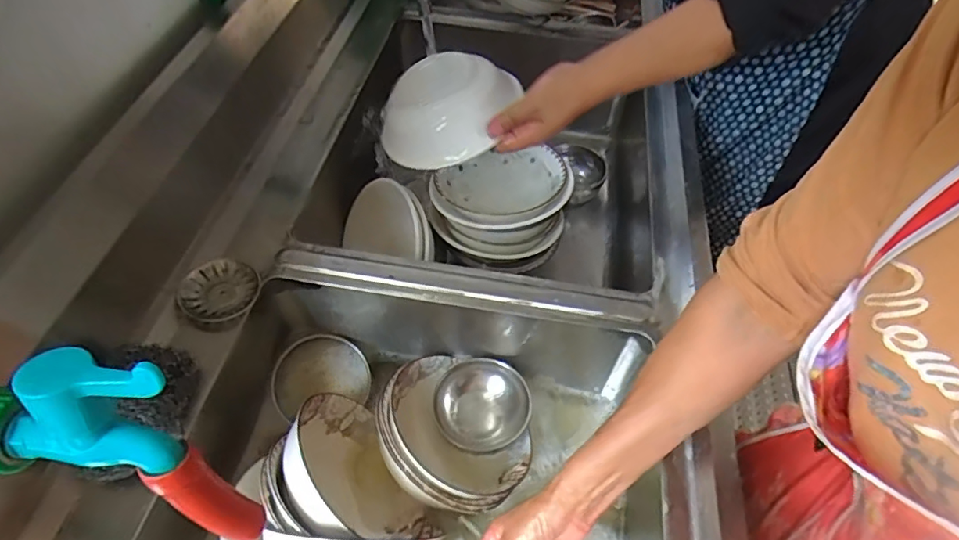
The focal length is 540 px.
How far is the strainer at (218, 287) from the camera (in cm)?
53.6
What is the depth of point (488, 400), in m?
0.588
